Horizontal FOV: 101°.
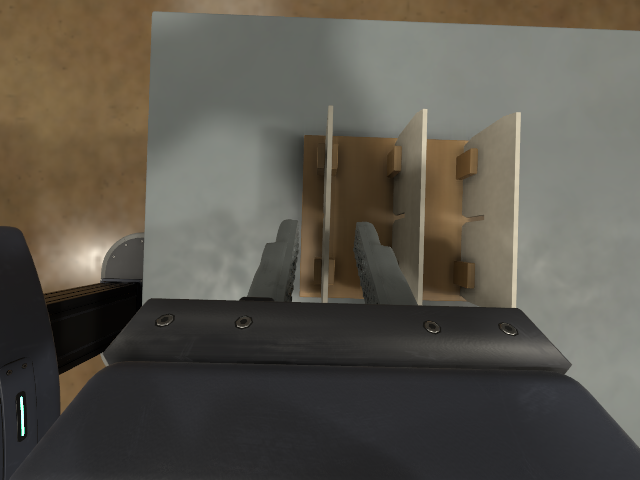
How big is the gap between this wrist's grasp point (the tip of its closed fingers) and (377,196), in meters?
0.08

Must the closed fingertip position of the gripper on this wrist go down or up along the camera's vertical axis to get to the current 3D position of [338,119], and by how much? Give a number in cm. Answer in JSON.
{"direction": "up", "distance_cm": 10.4}

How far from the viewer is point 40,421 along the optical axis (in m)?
0.25

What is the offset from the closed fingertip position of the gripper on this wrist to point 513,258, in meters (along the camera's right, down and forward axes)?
(0.119, 0.015, 0.003)

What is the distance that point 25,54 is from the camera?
1.07 m

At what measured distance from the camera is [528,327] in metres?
0.07

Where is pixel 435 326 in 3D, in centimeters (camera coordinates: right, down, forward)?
(3.1, 2.3, 7.0)

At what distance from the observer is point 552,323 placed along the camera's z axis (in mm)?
235

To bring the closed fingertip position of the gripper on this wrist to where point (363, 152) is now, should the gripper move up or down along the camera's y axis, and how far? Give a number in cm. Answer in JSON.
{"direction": "up", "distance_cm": 7.2}

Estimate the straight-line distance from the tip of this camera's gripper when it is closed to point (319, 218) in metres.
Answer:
0.06

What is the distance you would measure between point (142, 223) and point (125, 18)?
2.783 ft

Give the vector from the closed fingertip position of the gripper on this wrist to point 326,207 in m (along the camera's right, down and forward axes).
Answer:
(0.000, -0.017, 0.001)

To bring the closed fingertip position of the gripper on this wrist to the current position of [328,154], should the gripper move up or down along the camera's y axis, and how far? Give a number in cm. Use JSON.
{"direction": "up", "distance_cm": 5.1}

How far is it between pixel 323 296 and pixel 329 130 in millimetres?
105

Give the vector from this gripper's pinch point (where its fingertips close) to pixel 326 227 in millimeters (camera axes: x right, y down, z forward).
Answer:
(0, -5, 1)

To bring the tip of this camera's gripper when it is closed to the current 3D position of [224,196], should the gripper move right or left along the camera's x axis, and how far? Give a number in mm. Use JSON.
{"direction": "left", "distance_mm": 89}

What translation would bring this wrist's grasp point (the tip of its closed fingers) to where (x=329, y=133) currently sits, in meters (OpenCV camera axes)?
(0.002, -0.064, 0.002)

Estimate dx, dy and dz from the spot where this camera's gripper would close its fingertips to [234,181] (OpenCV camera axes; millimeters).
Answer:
(-80, -49, 69)

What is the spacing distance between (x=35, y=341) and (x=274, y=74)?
0.34 m

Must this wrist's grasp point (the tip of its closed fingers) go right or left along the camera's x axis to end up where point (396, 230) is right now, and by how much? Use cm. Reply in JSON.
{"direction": "right", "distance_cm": 5.8}
